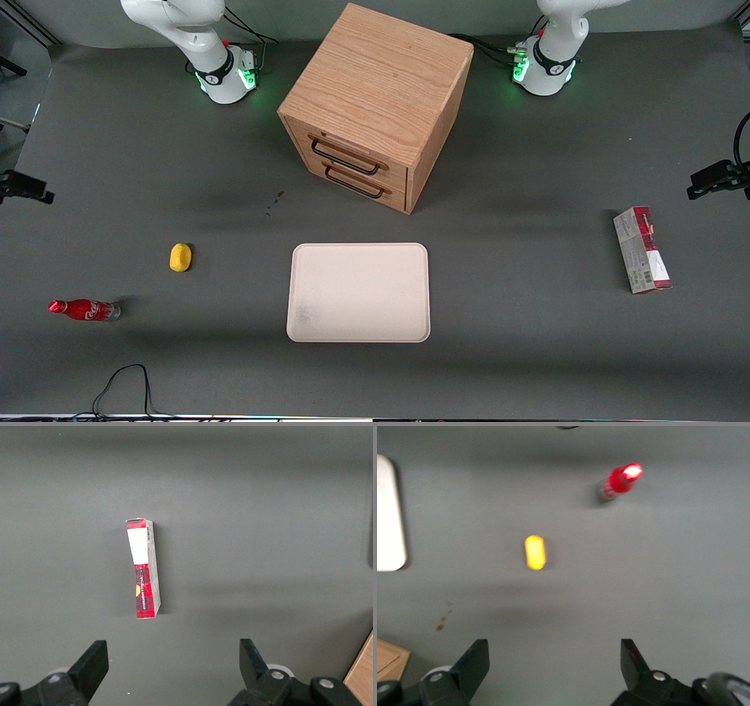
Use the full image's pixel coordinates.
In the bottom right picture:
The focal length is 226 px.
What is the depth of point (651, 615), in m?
0.596
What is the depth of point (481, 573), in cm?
56.6
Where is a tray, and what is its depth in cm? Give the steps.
Location: (390, 513)
Endpoints: (392, 464), (392, 570)
Size in the image = 570 - 464 = 106 px
Physical size ≈ 25.2 cm
Distance from the camera = focal length × physical size / size in the image = 226 × 25.2 / 106 = 53.7 cm
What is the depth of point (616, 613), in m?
0.593
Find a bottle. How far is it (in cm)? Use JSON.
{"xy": [620, 481], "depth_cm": 39.2}
